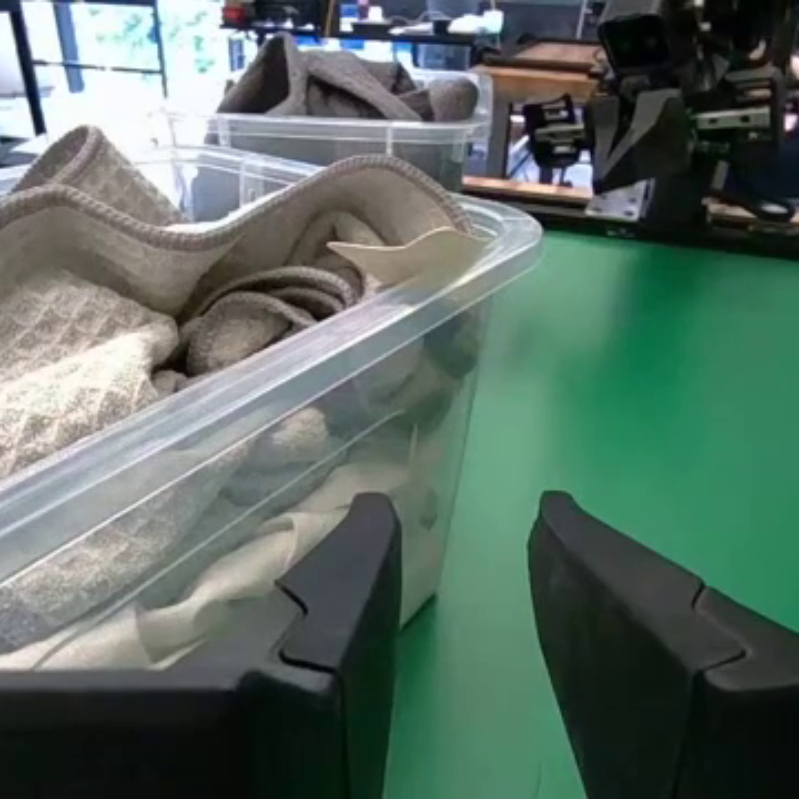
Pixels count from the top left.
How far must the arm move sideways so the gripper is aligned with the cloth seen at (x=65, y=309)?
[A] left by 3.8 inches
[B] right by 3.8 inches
[A]
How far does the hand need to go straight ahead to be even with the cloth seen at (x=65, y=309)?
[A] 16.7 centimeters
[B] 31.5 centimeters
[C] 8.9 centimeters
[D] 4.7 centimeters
[C]
